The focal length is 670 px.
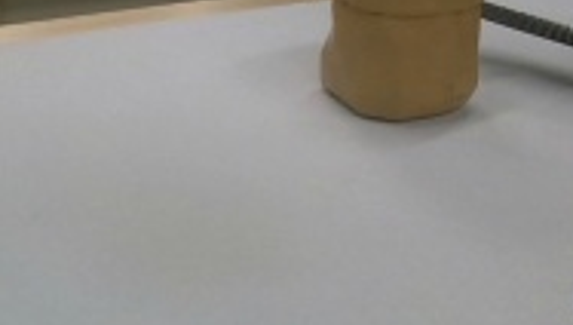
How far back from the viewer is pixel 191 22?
47.7cm

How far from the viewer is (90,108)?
0.345 meters

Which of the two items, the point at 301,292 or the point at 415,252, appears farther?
the point at 415,252

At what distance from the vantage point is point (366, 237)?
0.270 metres

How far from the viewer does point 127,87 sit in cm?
37.2

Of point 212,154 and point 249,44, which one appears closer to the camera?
point 212,154

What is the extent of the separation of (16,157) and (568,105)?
308mm

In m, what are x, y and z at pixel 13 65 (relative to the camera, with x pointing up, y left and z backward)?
(0.058, 0.164, -0.381)

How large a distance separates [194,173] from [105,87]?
4.12 inches

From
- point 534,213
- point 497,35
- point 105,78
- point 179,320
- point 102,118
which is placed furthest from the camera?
point 497,35

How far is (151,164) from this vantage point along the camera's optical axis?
30.2 cm

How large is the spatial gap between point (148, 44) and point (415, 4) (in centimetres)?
18.3

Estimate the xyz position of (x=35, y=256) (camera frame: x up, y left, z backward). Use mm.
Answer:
(-35, 93, -237)

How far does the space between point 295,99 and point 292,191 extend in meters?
0.097

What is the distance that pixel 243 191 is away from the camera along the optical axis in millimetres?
291

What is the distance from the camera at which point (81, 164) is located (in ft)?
0.969

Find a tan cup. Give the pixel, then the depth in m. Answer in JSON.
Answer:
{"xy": [402, 41], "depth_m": 0.342}

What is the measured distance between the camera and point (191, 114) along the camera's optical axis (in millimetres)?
349
